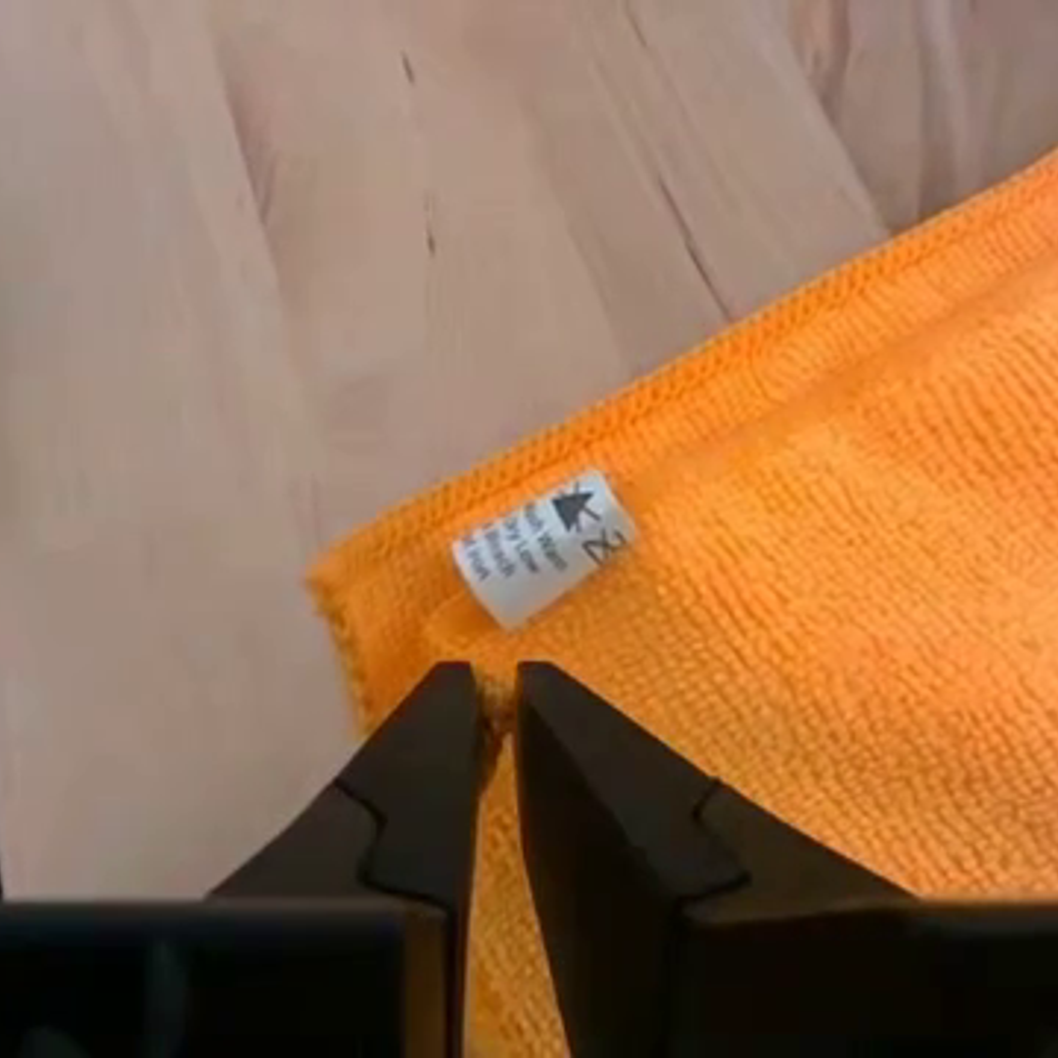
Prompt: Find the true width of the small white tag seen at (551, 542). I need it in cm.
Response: 1.1 cm

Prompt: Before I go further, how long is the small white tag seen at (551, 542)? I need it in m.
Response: It measures roughly 0.021 m.

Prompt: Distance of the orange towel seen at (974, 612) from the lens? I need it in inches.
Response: Approximately 4.6 in.

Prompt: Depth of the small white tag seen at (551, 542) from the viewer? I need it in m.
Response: Depth: 0.118 m.

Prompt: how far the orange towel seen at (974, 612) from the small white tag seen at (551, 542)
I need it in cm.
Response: They're about 5.4 cm apart.

